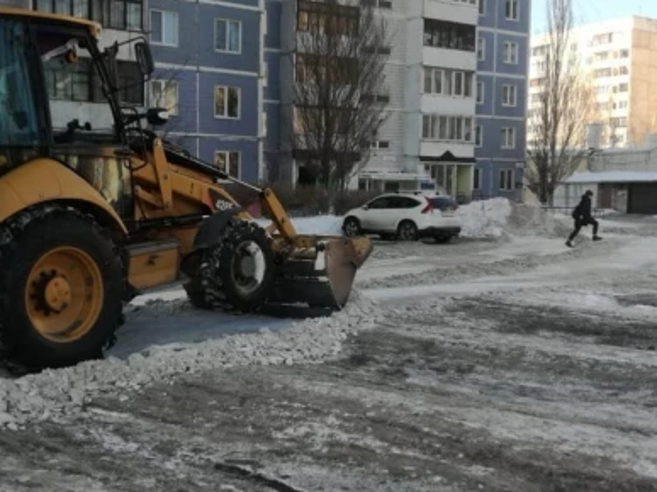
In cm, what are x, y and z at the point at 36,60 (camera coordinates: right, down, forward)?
(-236, -150, 645)

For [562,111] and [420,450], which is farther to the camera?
[562,111]

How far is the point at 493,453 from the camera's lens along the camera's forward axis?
5.05 metres

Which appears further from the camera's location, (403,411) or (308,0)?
(308,0)

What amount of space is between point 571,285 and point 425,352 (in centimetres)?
678

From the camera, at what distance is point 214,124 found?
3555 cm

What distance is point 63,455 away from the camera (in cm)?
470

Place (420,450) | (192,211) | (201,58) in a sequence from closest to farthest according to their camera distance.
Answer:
(420,450) < (192,211) < (201,58)

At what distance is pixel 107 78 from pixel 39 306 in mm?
2265

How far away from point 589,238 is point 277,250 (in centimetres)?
2084

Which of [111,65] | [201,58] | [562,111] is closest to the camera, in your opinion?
[111,65]

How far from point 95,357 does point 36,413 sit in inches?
48.2

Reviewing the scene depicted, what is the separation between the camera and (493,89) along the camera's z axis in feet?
174

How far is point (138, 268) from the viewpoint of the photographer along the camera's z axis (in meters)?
7.70

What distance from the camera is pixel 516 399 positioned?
21.3ft

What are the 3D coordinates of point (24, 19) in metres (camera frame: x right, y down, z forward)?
(-2.43, -1.82, 6.39)

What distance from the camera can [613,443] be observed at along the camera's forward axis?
5341mm

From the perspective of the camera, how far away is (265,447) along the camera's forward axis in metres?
5.01

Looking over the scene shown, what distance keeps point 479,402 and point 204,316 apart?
3.78m

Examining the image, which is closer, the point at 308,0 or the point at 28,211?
the point at 28,211

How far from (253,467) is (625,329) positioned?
6478 mm

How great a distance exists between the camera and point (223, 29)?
35466 mm

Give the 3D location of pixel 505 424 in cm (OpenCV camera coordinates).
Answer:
(118, 121, 566)
